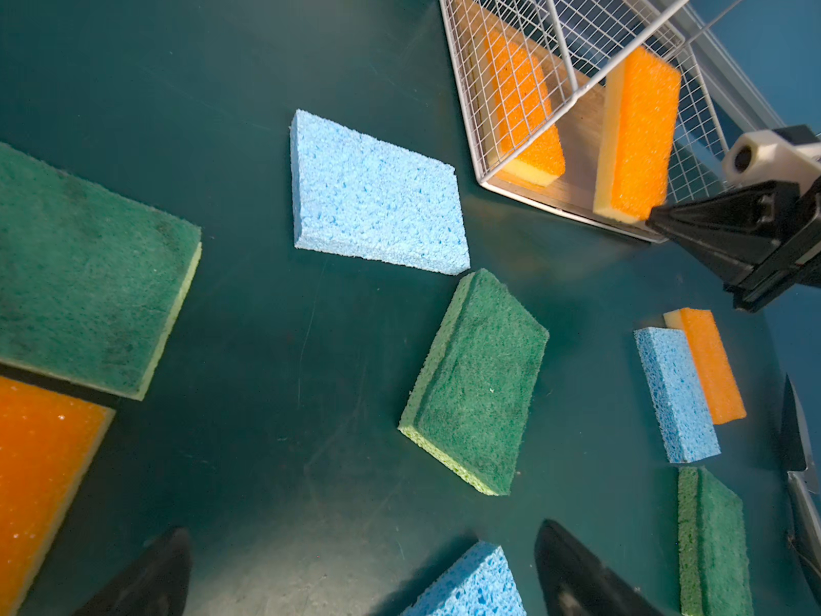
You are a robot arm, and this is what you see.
Input: I'd like to know the vertical offset, gripper frame, from my fingers' line to the light blue sponge at column 473, row 589. Measure in centimetres.
Output: 9.9cm down.
Input: What is the current distance between the fingertips and the green sponge at column 466, row 411 in centimetres?
Output: 10.9cm.
Input: How far in the gripper's pointing direction does the light blue sponge at column 473, row 589 lie beyond the fingertips in centimetres?
Output: 3.5cm.
Input: Is the light blue sponge at column 473, row 589 left or right of the gripper, and by how much in centimetres?
Output: 5.4cm right.
